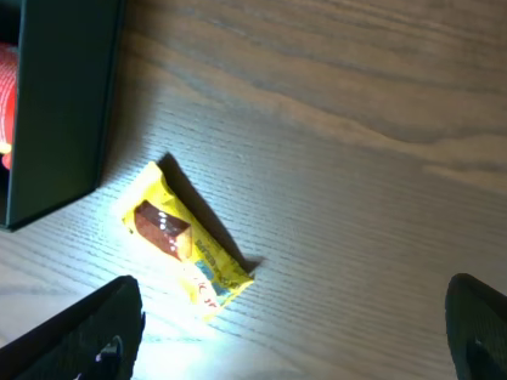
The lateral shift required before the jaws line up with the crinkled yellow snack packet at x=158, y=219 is 9.0 cm to the left.
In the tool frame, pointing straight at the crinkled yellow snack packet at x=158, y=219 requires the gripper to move down.
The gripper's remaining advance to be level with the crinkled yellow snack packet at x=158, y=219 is 15.7 cm.
